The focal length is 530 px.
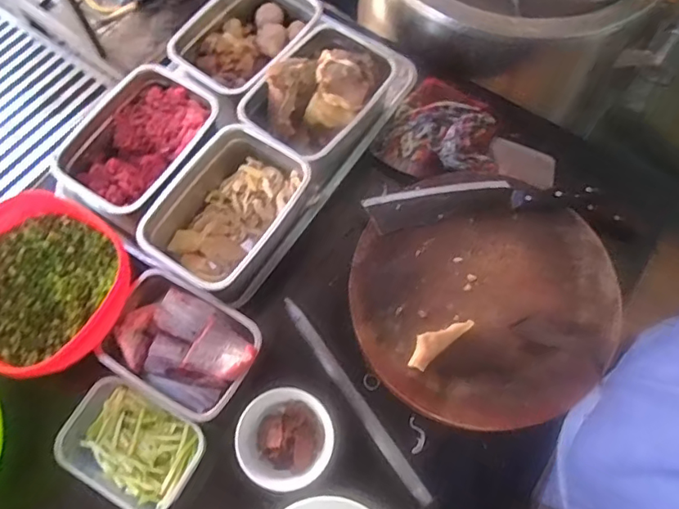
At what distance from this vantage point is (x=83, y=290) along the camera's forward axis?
25.88 inches

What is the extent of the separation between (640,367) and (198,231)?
53.7 centimetres

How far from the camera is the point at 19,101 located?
68.11 inches

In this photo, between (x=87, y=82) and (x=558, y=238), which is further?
(x=87, y=82)

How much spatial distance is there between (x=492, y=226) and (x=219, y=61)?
467 millimetres

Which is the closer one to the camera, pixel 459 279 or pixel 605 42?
pixel 459 279

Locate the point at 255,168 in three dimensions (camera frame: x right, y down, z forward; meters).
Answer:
(-0.112, -0.114, 0.704)

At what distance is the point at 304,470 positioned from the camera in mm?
603

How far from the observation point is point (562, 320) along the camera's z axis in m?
0.650

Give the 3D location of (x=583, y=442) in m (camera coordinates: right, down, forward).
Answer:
(0.189, 0.145, 0.408)

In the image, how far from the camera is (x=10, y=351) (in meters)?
0.638

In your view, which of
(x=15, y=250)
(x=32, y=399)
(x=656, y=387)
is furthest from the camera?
(x=32, y=399)

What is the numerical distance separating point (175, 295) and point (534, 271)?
17.90 inches

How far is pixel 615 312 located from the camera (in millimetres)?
649

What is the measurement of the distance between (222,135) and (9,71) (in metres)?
1.519

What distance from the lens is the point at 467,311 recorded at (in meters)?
0.662

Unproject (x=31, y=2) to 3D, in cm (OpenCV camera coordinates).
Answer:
(-98.9, -80.7, 169.1)

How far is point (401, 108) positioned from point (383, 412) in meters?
0.430

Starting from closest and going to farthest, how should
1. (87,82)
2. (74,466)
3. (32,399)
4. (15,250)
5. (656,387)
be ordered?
(656,387) < (74,466) < (15,250) < (32,399) < (87,82)

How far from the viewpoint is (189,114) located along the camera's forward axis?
720 millimetres

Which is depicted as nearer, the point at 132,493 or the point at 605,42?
the point at 132,493

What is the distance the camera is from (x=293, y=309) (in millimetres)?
682

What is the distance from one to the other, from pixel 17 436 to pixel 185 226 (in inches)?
14.50
